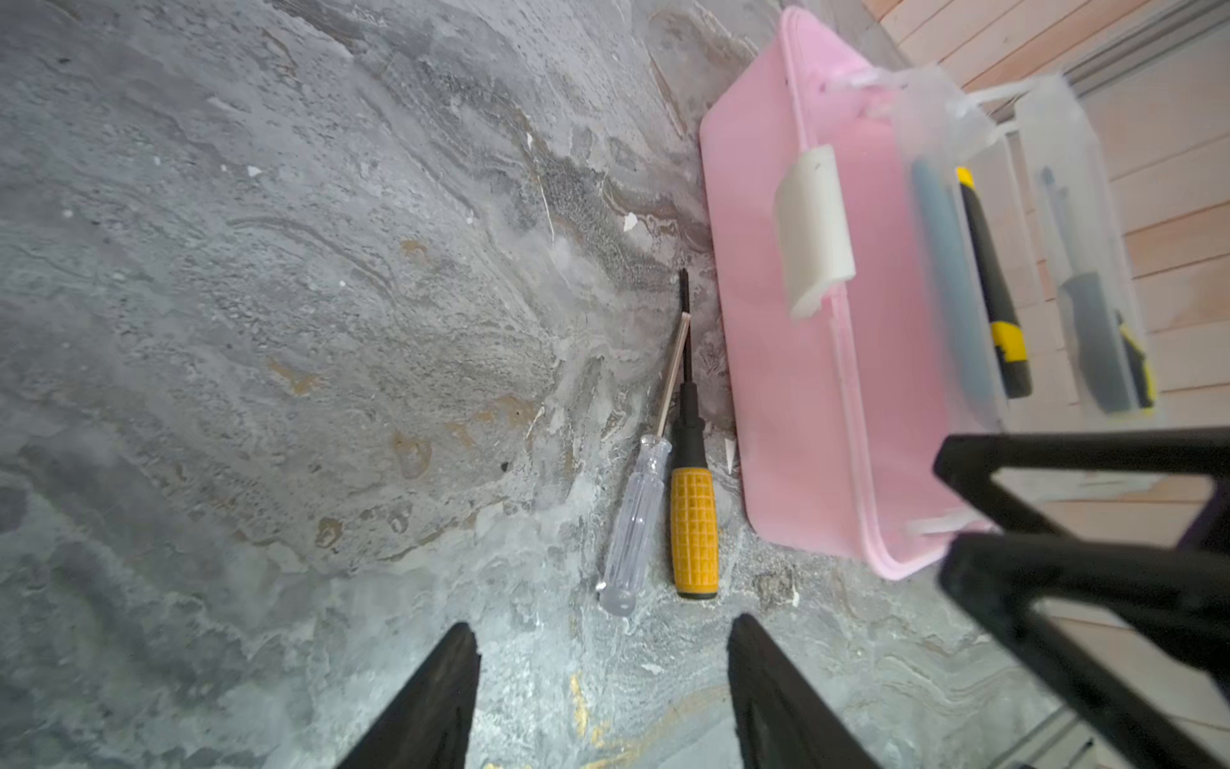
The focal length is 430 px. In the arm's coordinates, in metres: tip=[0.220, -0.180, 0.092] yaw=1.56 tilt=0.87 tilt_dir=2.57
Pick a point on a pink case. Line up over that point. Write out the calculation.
Pink case: pixel (843, 420)
Where the gripper would land: (479, 588)
Gap right in the image ≈ 0.135 m
Gap up in the image ≈ 0.062 m
Image right, in the arm's axes = (cos(yaw), sin(yaw)) = (cos(1.56), sin(1.56)) = (0.011, 1.000)
Image up, in the arm's axes = (-sin(yaw), cos(yaw)) = (-1.000, 0.011)
Move = gap right · image right + gap up · image up = 0.135 · (0.011, 1.000) + 0.062 · (-1.000, 0.011) = (-0.061, 0.136) m
New position = tip + move = (0.220, -0.180) + (-0.061, 0.136) = (0.159, -0.044) m
Distance to move = √((-0.061)² + 0.136²) = 0.149 m
Lined up before moving (within 0.02 m)? 0.149 ≥ 0.02, so no
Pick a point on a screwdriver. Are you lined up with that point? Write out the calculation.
Screwdriver: pixel (694, 508)
Where the gripper would land: (479, 588)
Gap right in the image ≈ 0.094 m
Gap up in the image ≈ 0.027 m
Image right, in the arm's axes = (cos(yaw), sin(yaw)) = (cos(1.56), sin(1.56)) = (0.011, 1.000)
Image up, in the arm's axes = (-sin(yaw), cos(yaw)) = (-1.000, 0.011)
Move = gap right · image right + gap up · image up = 0.094 · (0.011, 1.000) + 0.027 · (-1.000, 0.011) = (-0.026, 0.094) m
New position = tip + move = (0.220, -0.180) + (-0.026, 0.094) = (0.194, -0.086) m
Distance to move = √((-0.026)² + 0.094²) = 0.098 m
Lined up (within 0.02 m)? 0.098 ≥ 0.02, so no
